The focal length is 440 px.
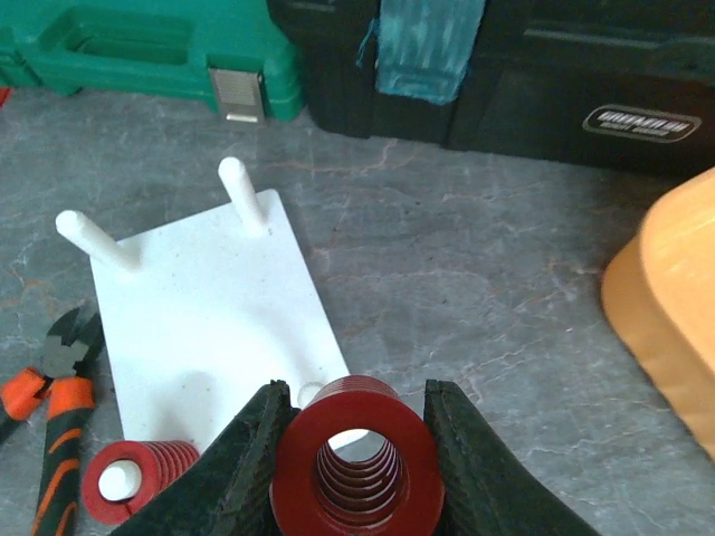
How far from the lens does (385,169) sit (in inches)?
12.05

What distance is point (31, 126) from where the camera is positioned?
31.8 centimetres

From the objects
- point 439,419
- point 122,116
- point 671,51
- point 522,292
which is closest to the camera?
point 439,419

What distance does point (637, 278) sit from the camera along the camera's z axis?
0.714ft

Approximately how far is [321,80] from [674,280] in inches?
9.94

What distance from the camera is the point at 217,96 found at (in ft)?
0.963

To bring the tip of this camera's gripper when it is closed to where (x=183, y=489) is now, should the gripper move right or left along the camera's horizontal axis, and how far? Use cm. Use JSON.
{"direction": "left", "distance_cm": 2.4}

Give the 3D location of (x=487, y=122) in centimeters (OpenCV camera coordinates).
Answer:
(7.8, -9.6, 27.6)

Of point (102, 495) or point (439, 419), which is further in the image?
point (102, 495)

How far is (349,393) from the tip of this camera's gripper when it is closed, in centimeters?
2.2

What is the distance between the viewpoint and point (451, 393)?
0.273 feet

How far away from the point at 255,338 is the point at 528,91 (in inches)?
8.34

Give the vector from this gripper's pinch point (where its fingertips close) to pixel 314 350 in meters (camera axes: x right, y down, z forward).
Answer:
(-0.029, 0.010, 0.149)

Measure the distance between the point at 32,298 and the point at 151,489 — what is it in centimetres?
17.3

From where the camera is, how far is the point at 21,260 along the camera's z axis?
0.915ft

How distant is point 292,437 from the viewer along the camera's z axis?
78 mm

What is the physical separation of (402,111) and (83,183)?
22.6 centimetres

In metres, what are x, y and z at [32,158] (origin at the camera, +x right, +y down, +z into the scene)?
(-0.237, -0.082, 0.308)

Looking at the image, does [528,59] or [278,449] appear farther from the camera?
[528,59]

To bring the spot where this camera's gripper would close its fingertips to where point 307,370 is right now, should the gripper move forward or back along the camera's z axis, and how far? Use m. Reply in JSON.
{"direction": "forward", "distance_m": 0.145}

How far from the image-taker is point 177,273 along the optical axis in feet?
0.858

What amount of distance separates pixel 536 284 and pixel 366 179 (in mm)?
132

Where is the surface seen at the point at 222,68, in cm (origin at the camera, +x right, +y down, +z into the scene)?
(-9.2, -13.3, 28.1)

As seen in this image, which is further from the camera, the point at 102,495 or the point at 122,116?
the point at 122,116

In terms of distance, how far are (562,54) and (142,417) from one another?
0.290 metres

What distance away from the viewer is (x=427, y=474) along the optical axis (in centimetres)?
7.7

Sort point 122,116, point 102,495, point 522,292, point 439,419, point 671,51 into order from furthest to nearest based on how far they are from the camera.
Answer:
point 122,116 > point 522,292 > point 671,51 > point 102,495 > point 439,419
